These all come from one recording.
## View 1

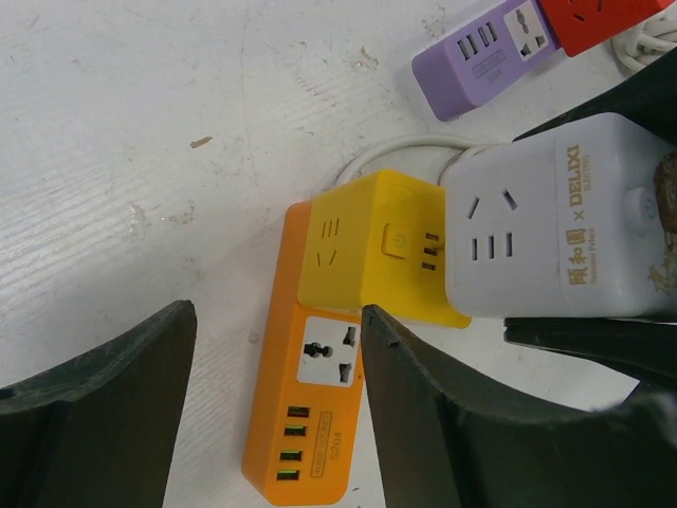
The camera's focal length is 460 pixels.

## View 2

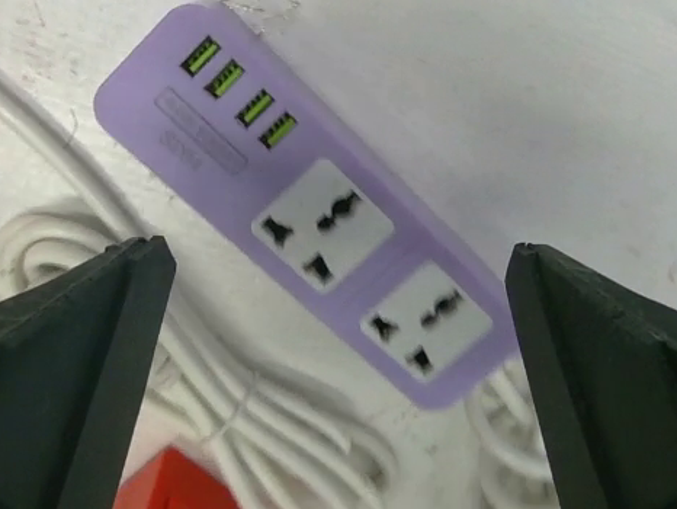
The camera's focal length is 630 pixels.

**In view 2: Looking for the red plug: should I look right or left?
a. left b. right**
a.

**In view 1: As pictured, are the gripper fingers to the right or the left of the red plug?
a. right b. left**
b.

